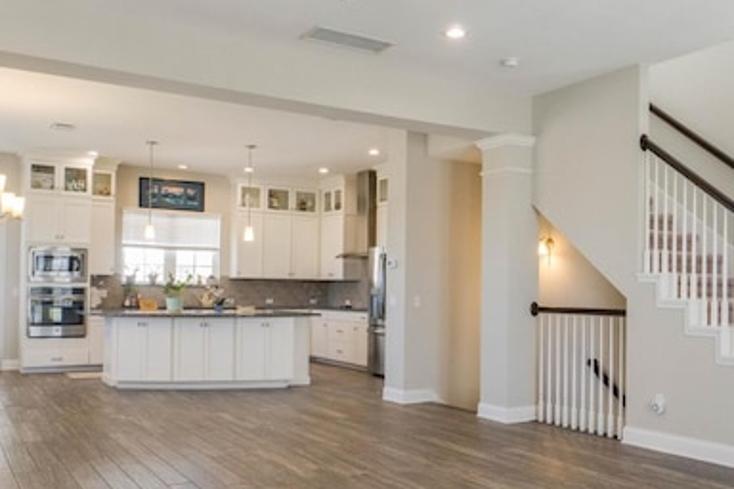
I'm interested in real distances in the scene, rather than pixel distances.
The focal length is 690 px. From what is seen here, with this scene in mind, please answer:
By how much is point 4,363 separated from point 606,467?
28.4 ft

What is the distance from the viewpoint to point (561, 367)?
630cm

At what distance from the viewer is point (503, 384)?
20.9 ft

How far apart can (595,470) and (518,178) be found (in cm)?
290

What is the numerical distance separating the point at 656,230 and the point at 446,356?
2972 mm

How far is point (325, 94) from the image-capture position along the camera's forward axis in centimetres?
554

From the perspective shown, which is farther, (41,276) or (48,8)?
(41,276)

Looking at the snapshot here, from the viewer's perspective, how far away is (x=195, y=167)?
11.1 meters

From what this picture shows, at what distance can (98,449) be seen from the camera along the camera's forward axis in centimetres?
515

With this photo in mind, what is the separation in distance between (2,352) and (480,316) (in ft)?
23.0

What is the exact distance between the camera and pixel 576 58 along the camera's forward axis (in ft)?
18.0

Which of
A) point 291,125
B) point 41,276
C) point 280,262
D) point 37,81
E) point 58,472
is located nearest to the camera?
point 58,472

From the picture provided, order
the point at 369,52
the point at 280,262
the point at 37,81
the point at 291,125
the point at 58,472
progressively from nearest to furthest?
the point at 58,472
the point at 369,52
the point at 37,81
the point at 291,125
the point at 280,262

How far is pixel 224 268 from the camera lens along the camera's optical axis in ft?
39.1

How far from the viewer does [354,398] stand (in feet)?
25.5

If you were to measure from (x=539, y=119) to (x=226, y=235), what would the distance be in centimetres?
682

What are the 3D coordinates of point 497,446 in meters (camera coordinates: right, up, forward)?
(1.03, -1.59, 5.34)

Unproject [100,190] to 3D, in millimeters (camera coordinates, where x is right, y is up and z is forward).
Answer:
(-3995, 804, 10679)

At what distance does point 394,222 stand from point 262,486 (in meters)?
3.91

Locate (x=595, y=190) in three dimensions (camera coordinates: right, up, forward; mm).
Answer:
(1985, 469, 5958)

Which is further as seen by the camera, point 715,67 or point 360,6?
point 715,67

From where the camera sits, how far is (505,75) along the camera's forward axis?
5987 mm

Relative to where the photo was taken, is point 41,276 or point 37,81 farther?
point 41,276
